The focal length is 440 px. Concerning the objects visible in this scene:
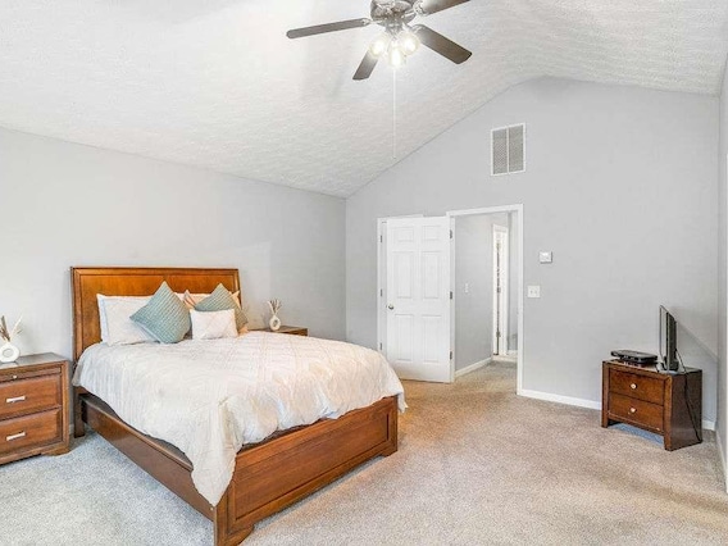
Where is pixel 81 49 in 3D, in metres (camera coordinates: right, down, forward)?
(-1.81, -1.43, 2.75)

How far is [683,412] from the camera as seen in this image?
349 centimetres

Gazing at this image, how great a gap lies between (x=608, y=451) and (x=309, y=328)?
11.9 ft

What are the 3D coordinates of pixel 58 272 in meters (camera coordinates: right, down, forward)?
(-2.55, -0.01, 3.58)

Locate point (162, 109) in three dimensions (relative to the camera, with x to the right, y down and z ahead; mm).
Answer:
(-1659, -1342, 3542)

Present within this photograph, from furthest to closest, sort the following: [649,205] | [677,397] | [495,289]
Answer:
[495,289] → [649,205] → [677,397]

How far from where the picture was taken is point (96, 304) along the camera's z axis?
3.70 metres

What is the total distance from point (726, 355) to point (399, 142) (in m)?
3.75

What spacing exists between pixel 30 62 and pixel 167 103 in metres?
0.92

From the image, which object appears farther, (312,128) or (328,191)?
(328,191)

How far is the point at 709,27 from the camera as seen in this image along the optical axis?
2.82 metres

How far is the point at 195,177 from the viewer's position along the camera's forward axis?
4.56 m

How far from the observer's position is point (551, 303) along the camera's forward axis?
469 cm

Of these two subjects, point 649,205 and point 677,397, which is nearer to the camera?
point 677,397

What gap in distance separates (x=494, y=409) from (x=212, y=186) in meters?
3.76

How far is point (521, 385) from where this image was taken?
4870 mm

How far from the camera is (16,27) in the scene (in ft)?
8.20

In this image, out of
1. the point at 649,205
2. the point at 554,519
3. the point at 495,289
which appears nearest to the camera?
the point at 554,519

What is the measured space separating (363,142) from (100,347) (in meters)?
3.39

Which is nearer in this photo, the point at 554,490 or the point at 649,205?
the point at 554,490

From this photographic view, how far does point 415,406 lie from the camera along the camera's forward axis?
14.5 ft

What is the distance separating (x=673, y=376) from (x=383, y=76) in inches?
136

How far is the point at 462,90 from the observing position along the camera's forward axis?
4650mm
